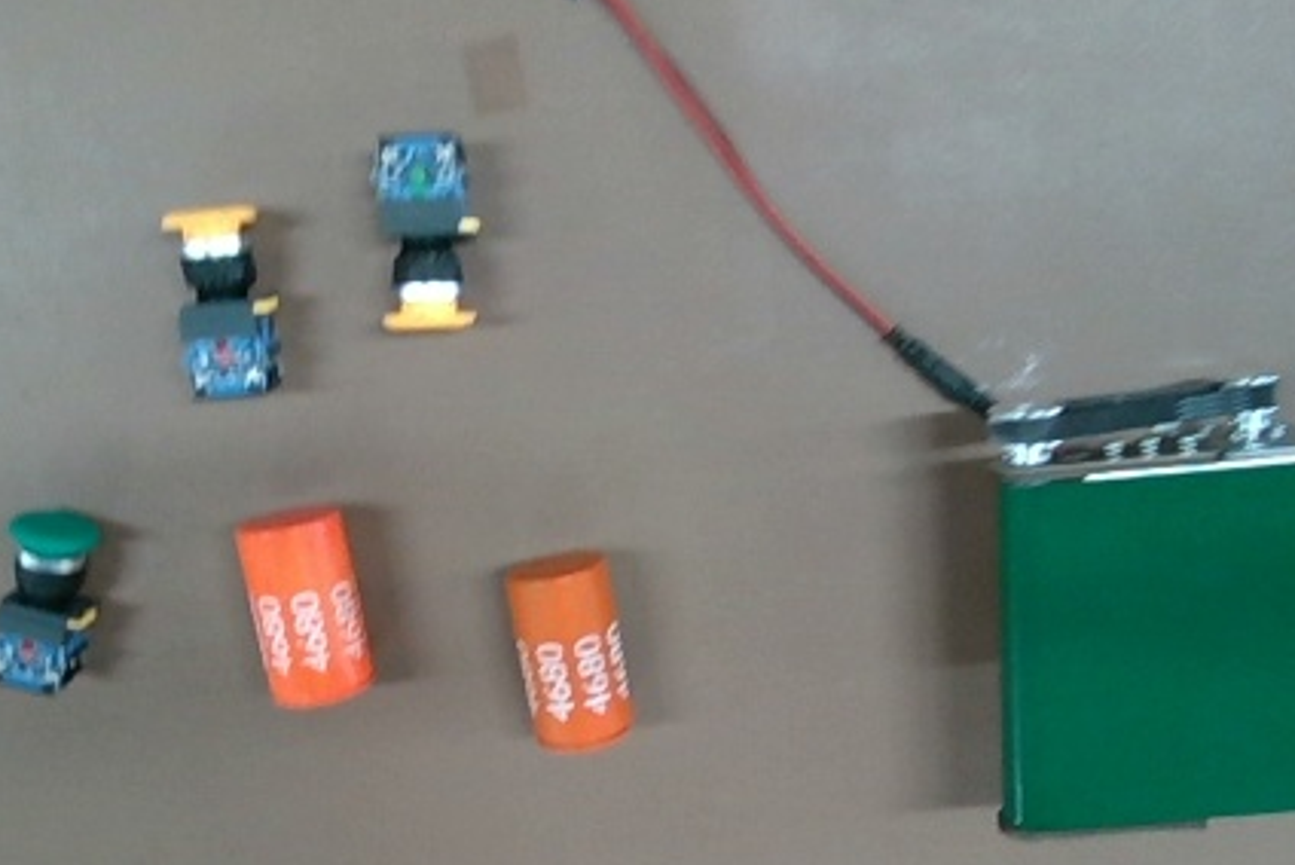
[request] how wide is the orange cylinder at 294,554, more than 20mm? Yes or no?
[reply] yes
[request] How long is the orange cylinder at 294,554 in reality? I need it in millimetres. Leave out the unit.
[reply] 86
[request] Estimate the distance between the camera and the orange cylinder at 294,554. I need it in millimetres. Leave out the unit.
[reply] 498
